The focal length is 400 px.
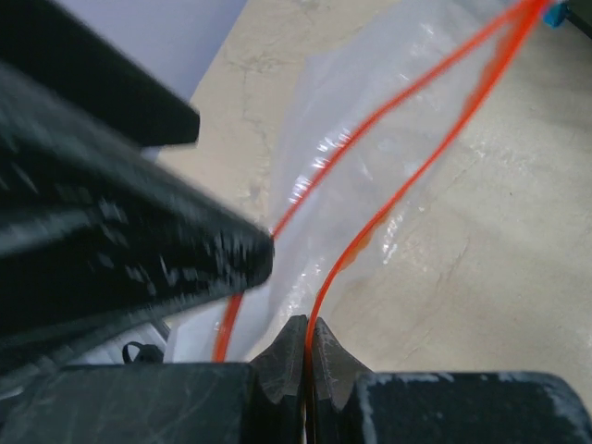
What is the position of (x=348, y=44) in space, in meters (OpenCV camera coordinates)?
(0.051, -0.174, 0.393)

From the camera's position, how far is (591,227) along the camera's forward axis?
0.238 m

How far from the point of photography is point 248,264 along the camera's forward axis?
3.43 inches

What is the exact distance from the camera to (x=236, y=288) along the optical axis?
87 millimetres

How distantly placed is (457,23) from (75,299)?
36.4cm

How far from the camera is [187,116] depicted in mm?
144

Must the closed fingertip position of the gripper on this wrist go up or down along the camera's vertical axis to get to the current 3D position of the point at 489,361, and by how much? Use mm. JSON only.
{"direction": "down", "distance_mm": 51}

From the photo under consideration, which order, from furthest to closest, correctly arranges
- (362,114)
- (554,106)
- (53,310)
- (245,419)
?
(362,114) → (554,106) → (53,310) → (245,419)

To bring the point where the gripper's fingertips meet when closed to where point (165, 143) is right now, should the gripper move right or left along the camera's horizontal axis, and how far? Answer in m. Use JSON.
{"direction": "left", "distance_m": 0.051}

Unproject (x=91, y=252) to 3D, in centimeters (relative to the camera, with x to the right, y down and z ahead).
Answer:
(-3.2, 0.5, 6.4)

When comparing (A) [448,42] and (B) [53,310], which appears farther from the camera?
(A) [448,42]

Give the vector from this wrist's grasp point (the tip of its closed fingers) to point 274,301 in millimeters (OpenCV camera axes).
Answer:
(-22, 29, 194)

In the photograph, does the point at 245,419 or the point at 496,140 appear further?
the point at 496,140

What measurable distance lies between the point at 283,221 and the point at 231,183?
8.8 cm

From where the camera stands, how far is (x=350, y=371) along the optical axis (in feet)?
0.287

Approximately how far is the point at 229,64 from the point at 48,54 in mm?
399

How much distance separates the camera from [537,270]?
0.813ft

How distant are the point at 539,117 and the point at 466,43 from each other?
94mm

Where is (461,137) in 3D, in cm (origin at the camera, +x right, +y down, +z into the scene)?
(12.6, -6.5, 30.2)

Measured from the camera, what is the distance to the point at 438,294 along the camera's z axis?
278 millimetres

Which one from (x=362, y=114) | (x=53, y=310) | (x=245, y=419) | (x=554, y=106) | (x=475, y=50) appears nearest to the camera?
(x=245, y=419)

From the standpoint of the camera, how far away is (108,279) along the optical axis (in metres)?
0.068

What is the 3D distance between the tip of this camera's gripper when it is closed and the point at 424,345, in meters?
0.161

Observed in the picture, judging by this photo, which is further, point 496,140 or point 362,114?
point 362,114

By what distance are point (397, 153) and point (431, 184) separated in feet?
0.140

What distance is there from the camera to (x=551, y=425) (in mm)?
30

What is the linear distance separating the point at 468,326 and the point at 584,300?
6.9 cm
